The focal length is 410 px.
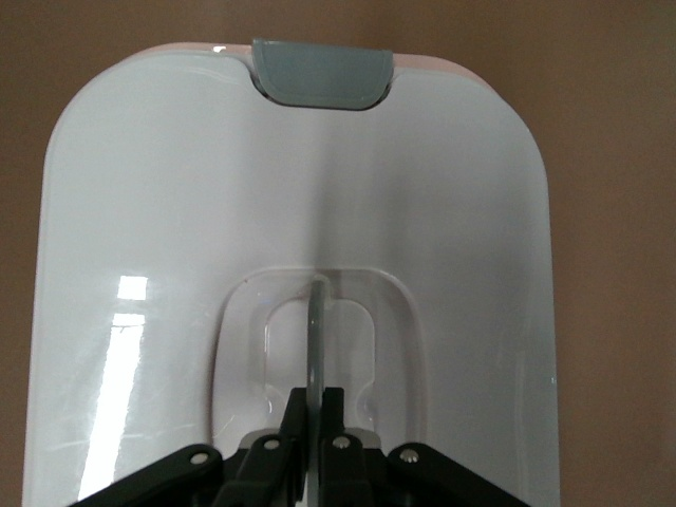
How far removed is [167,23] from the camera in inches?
13.21

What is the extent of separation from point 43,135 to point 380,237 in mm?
293

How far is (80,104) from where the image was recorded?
0.567 ft

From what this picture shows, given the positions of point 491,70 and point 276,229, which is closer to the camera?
point 276,229

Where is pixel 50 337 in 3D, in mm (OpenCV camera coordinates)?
(-116, 32, 161)

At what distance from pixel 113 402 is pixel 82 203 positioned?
0.085 m

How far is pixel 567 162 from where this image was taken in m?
0.377

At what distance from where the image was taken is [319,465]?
10.8 centimetres

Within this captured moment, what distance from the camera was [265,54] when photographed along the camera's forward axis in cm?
18.4

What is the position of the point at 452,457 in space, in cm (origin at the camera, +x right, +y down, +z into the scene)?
(5.1, 9.1, 18.5)

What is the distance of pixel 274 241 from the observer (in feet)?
0.628

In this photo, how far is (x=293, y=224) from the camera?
0.631 ft

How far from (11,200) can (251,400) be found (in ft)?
0.889

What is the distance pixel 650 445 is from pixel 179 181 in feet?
1.494

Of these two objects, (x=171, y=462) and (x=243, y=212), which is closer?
(x=171, y=462)

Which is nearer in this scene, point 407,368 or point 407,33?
point 407,368

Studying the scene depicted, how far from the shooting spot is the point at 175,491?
0.326ft
